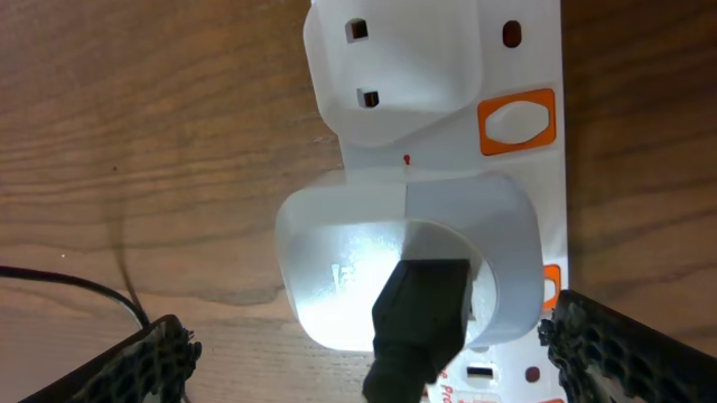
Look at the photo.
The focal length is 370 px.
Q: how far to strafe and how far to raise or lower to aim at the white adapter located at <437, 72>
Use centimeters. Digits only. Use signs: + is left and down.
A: -2.1, -6.2
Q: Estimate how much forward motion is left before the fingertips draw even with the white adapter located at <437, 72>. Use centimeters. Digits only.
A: 2.8
